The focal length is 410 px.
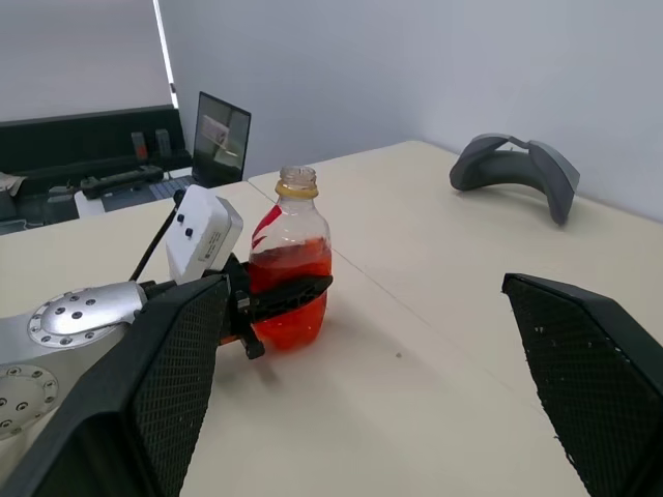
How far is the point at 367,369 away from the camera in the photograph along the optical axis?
1.096 ft

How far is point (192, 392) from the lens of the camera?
0.248ft

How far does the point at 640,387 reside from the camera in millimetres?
60

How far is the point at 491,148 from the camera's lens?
57.5cm

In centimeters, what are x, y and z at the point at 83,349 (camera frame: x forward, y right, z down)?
(23.0, -13.7, 5.7)

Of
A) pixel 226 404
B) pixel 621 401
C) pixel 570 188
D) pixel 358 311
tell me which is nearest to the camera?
pixel 621 401

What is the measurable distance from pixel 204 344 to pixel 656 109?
0.650 m

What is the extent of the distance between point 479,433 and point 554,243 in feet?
1.025

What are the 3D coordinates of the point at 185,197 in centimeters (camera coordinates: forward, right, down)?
(25.6, -8.7, -3.3)

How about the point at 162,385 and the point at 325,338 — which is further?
the point at 325,338

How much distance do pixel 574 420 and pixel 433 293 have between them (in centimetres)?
35.0

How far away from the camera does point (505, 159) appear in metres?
0.588

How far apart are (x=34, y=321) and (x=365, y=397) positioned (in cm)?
22.5

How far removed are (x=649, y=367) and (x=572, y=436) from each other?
0.023 metres

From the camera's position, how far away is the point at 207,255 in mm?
241

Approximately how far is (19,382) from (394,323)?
0.282 metres

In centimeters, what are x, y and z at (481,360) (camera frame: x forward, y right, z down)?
(34.1, 13.1, 9.3)

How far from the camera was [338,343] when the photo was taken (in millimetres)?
359

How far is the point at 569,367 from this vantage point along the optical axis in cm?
7.6

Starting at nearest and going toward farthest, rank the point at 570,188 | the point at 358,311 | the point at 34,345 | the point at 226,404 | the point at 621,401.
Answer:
the point at 621,401 < the point at 34,345 < the point at 226,404 < the point at 358,311 < the point at 570,188

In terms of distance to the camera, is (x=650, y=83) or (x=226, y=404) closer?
(x=226, y=404)

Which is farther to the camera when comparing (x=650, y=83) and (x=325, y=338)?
(x=650, y=83)

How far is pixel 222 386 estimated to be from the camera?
320 millimetres
